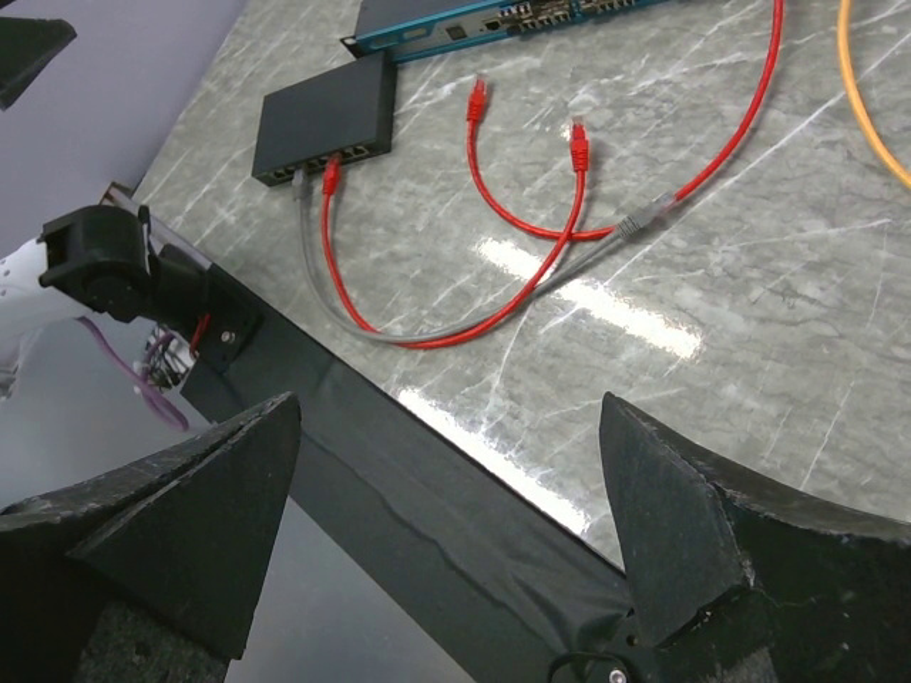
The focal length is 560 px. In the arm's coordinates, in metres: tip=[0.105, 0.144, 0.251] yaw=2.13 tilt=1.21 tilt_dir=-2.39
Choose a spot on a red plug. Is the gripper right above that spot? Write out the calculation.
Red plug: pixel (478, 96)
Where the gripper would land: (639, 462)
Error right in the picture ≈ -0.108 m
Error up in the picture ≈ 0.314 m
Picture right, in the arm's axes = (cos(yaw), sin(yaw)) = (cos(2.13), sin(2.13)) = (-0.531, 0.848)
Picture up, in the arm's axes = (-sin(yaw), cos(yaw)) = (-0.848, -0.531)
Move = error right × picture right + error up × picture up = -0.108 × (-0.531, 0.848) + 0.314 × (-0.848, -0.531) = (-0.209, -0.258) m
Goal = tip + move = (0.105, 0.144) + (-0.209, -0.258) = (-0.104, -0.114) m
Length of the move = √((-0.209)² + (-0.258)²) = 0.332 m
Lined up (within 0.02 m)? 0.332 ≥ 0.02, so no
